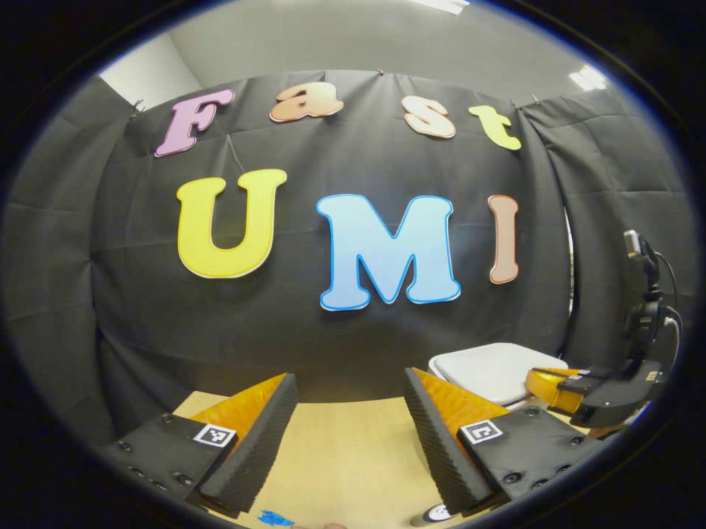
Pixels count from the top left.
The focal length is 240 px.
Q: Need depth of point column 328, row 385 from the camera. Tell me briefly.
A: That's 53.9 centimetres.
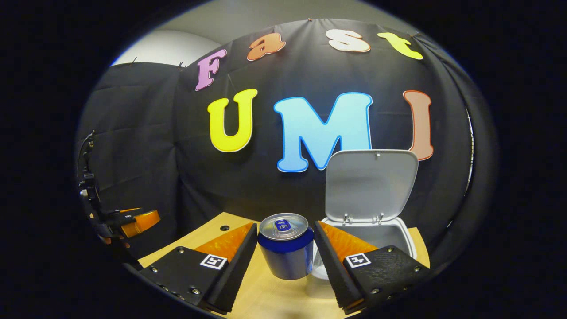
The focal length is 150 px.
Q: Need depth of point column 375, row 152 from the camera. Tell me briefly.
A: That's 21.2 centimetres.
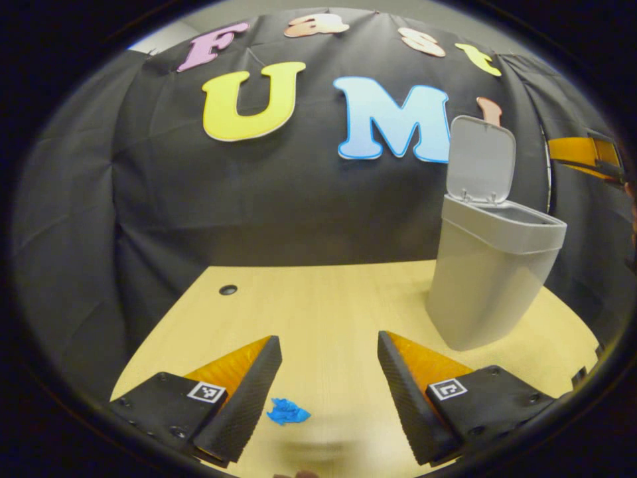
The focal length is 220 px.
Q: Need depth of point column 196, row 366 from the camera. Tell me briefly.
A: That's 27.7 centimetres.
